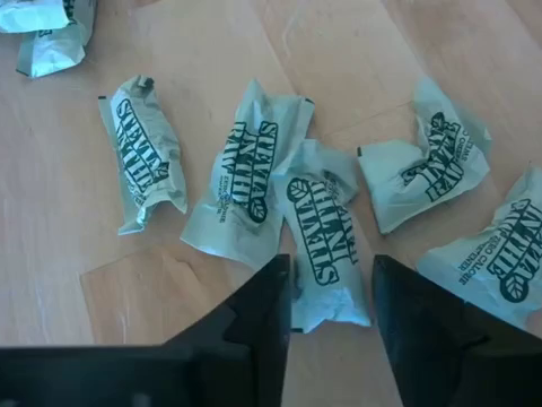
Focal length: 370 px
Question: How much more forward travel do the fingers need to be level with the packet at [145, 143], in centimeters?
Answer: 1.5 cm.

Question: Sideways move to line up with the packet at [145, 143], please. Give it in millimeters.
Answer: Left: 58 mm.

